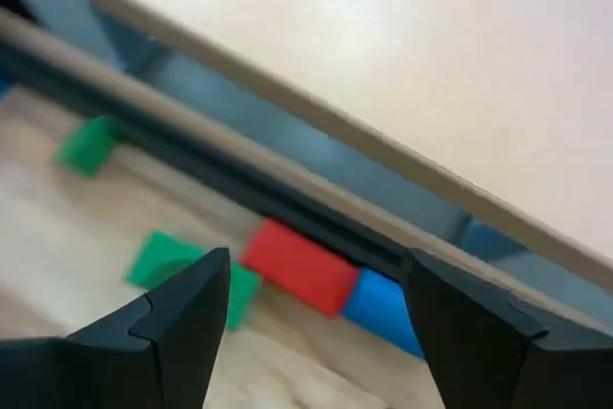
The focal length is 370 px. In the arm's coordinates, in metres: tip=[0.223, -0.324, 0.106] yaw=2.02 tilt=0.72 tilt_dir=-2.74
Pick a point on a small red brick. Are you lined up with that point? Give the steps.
Small red brick: pixel (301, 269)
Where the gripper would land, going straight down: (301, 303)
Gap right in the picture ≈ -0.001 m
Gap up in the picture ≈ 0.018 m
Picture right, in the arm's axes = (cos(yaw), sin(yaw)) = (cos(2.02), sin(2.02)) = (-0.434, 0.901)
Picture up, in the arm's axes = (-sin(yaw), cos(yaw)) = (-0.901, -0.434)
Move = gap right × picture right + gap up × picture up = -0.001 × (-0.434, 0.901) + 0.018 × (-0.901, -0.434) = (-0.016, -0.009) m
New position = tip + move = (0.223, -0.324) + (-0.016, -0.009) = (0.207, -0.333) m
Length of the move = √((-0.016)² + (-0.009)²) = 0.018 m
Lined up (within 0.02 m)? 0.018 < 0.02, so yes
